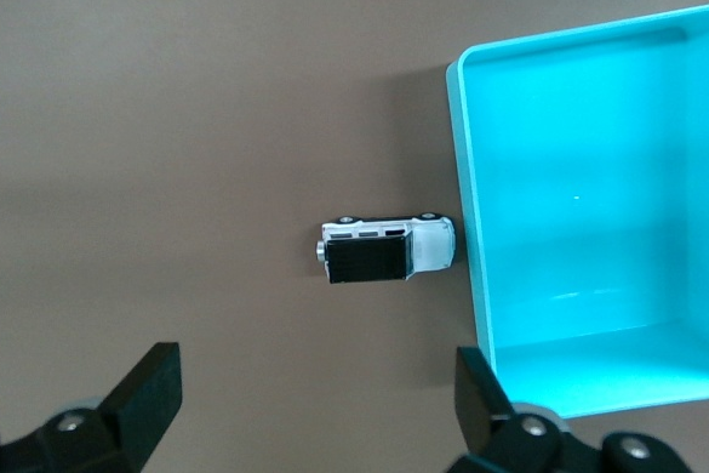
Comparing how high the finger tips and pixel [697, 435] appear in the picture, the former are higher.
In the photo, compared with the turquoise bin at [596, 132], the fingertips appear lower.
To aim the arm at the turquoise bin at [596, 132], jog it 24.5 cm right and 7.5 cm up.
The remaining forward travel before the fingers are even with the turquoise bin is 28.8 cm.
